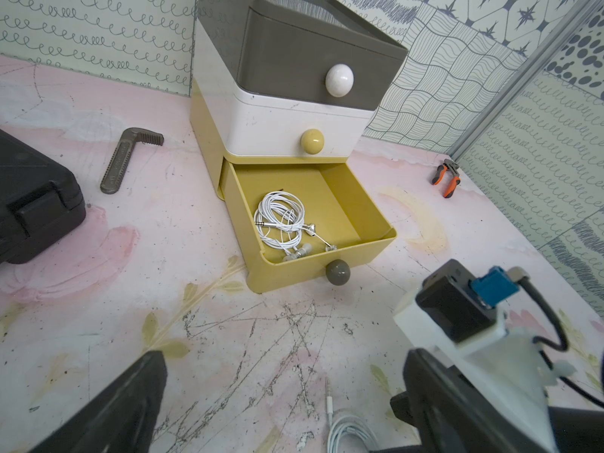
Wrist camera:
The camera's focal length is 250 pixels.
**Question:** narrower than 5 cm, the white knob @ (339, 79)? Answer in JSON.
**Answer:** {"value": true}

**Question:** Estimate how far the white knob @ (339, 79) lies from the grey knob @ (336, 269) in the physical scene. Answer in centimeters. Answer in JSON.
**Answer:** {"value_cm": 19}

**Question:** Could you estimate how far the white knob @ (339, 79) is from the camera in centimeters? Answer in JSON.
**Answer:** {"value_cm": 26}

